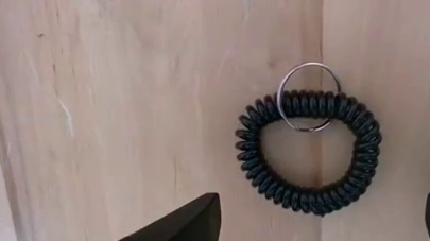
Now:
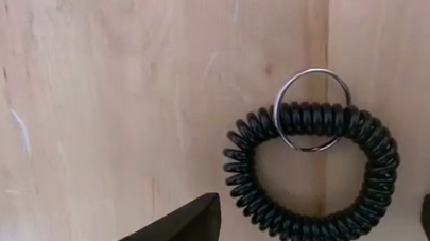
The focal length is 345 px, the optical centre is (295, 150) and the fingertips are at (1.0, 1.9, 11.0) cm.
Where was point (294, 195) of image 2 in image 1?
[294, 168]
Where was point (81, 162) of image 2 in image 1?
[115, 145]
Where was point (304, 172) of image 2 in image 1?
[302, 148]
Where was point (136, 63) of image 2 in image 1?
[163, 60]
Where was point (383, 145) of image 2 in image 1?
[367, 126]
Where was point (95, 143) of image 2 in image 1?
[127, 129]
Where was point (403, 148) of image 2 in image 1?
[384, 127]
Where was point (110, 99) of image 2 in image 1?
[141, 91]
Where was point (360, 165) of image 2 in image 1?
[349, 142]
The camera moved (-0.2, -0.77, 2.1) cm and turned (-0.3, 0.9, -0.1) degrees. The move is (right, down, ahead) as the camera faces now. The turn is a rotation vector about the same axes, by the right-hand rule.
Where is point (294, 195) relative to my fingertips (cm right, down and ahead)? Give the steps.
Same point in image 1: (294, 168)
Lens distortion: small
Without the rotation = (294, 168) rotated by (0.3, -0.9, 0.1) degrees = (289, 166)
Shift in y = 166 − 195 = -29 px
Pixels from centre = 166 − 150 = 16 px
Depth = (focal length × move down − pixels from centre × move ahead) ÷ shift = (345 × (-0.77) − 16 × 2.1) ÷ (-29) = (-265.65 − 33.6) ÷ (-29) = -299.25 ÷ (-29) = 10.3 cm
Right of the camera = (x − centre x) × depth ÷ focal length = (294 − 295) × 10.3 ÷ 345 = 0.0 cm
Down from the camera = (y − centre y) × depth ÷ focal length = (195 − 150) × 10.3 ÷ 345 = 1.3 cm
Offset = (right, down, depth) − fingertips = (0.0, 1.3, 10.3) − (1.0, 1.9, 11.0) = (-1.0, -0.6, -0.7) cm
Would the fingertips close on that exact spot? yes
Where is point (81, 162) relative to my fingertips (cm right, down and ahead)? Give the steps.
Same point in image 1: (115, 145)
Lens distortion: small
Without the rotation = (115, 145) rotated by (0.3, -0.9, 0.1) degrees = (108, 143)
Shift in x = 108 − 81 = 27 px
Pixels from centre = 108 − 295 = -187 px
Depth = (focal length × move right − pixels from centre × move ahead) ÷ shift = (345 × (-0.2) − (-187) × 2.1) ÷ 27 = (-69 − (-392.7)) ÷ 27 = 323.7 ÷ 27 = 12.0 cm
Right of the camera = (x − centre x) × depth ÷ focal length = (81 − 295) × 12.0 ÷ 345 = -7.4 cm
Down from the camera = (y − centre y) × depth ÷ focal length = (162 − 150) × 12.0 ÷ 345 = 0.4 cm
Offset = (right, down, depth) − fingertips = (-7.4, 0.4, 12.0) − (1.0, 1.9, 11.0) = (-8.4, -1.5, 1.0) cm
Would the fingertips close on that exact spot? no
